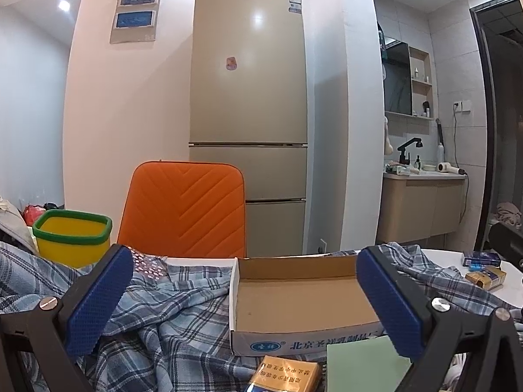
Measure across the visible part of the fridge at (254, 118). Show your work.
Physical size: about 50.6 cm
Endpoints: (190, 117), (307, 119)
Size in the image = sqrt((307 - 190)^2 + (119 - 117)^2) = 117 px
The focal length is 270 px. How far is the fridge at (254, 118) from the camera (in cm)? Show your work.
Depth = focal length * physical size / size in the image = 270 * 50.6 / 117 = 116.8 cm
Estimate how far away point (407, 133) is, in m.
1.768
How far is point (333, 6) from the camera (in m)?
1.288
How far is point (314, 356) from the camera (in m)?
0.225
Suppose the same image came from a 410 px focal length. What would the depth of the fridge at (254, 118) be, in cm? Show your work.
Depth = focal length * physical size / size in the image = 410 * 50.6 / 117 = 177.3 cm
